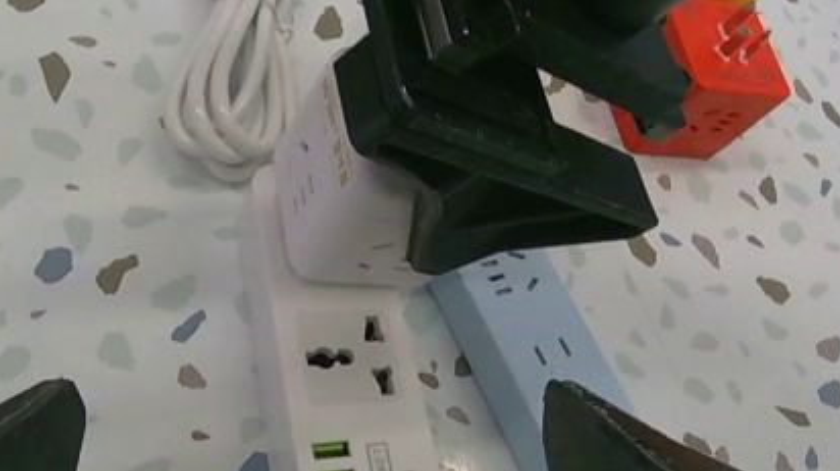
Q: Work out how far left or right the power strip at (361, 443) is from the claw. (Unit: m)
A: Right by 0.01 m.
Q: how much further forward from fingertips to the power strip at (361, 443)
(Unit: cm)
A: 5 cm.
